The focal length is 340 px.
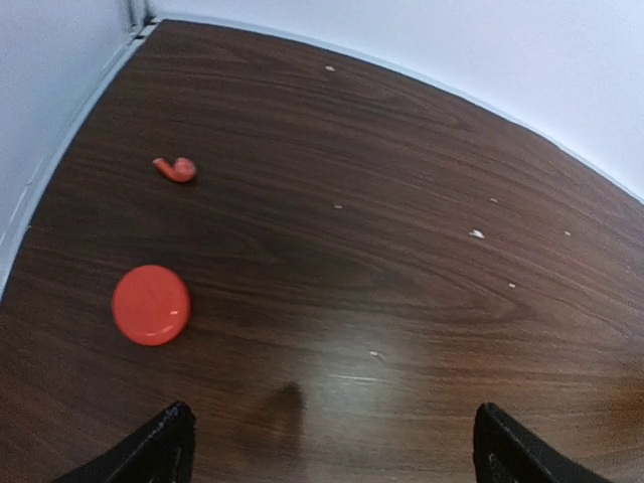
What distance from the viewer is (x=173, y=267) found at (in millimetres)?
209

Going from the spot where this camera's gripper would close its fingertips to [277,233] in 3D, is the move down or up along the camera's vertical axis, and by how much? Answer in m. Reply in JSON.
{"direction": "up", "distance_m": 0.065}

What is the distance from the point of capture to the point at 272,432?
0.189 meters

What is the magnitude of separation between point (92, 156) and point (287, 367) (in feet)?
0.734

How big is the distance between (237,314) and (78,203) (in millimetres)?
151

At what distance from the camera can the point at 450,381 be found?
227 mm

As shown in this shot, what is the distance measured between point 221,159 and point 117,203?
8.7cm

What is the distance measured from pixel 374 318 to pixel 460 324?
72 mm

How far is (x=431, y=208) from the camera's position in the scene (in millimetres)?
275

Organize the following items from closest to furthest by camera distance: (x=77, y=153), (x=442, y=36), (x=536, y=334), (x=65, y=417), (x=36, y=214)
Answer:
(x=65, y=417) → (x=36, y=214) → (x=77, y=153) → (x=536, y=334) → (x=442, y=36)

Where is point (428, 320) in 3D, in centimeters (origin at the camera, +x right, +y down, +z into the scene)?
(7.2, 5.1, 23.9)

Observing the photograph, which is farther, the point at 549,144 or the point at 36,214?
the point at 549,144

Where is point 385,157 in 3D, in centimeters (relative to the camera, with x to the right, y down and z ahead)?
(4.8, -8.1, 28.2)

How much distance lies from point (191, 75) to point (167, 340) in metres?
0.235

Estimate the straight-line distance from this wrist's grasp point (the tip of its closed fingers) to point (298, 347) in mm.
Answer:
121

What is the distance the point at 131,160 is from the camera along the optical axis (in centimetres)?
22.7

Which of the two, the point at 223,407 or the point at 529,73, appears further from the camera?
the point at 529,73

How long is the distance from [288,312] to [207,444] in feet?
0.332

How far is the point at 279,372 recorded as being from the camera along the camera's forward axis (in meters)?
0.203

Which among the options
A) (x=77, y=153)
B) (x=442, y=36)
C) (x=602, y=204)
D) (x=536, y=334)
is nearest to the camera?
(x=77, y=153)

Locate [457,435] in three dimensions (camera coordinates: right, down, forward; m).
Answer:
(0.094, 0.135, 0.213)

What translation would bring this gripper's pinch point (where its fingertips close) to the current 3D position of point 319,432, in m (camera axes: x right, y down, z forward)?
(-0.008, 0.062, 0.102)

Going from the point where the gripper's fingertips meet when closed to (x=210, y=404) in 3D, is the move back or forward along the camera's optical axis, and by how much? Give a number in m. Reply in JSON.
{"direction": "forward", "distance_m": 0.093}

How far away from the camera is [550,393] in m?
0.242

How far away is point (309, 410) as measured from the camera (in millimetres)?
199

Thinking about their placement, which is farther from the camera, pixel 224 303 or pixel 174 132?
pixel 174 132

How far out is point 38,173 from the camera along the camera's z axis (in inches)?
7.95
